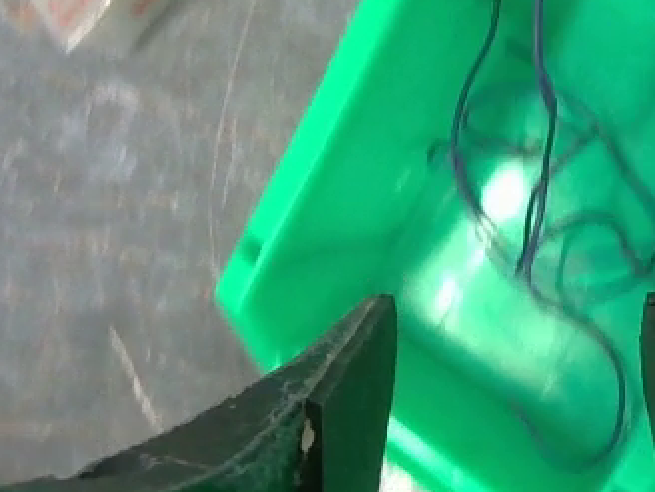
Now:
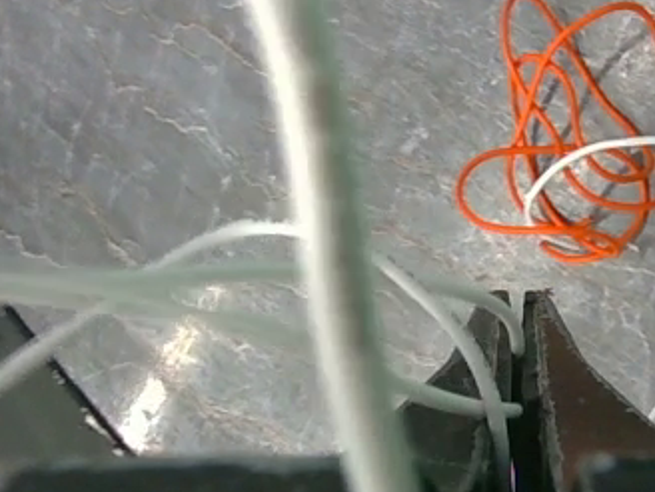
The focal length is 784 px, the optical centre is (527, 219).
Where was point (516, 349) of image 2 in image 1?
on the gripper
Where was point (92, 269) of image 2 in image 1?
out of view
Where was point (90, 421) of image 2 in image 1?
out of view
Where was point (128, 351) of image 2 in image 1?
out of view
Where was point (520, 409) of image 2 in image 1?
on the gripper
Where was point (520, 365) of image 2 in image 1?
on the gripper
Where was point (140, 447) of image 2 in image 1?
out of view
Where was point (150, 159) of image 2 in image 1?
out of view
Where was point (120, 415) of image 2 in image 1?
out of view
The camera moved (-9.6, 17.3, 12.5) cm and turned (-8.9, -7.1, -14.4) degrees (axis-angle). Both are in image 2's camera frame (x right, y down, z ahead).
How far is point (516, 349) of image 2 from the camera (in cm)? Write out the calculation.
Match in image 1: it moves with the camera, so can't triangulate
Depth ≈ 11.7 cm
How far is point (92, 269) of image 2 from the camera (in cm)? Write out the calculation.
Match in image 1: out of view, so can't triangulate
Depth ≈ 30.0 cm
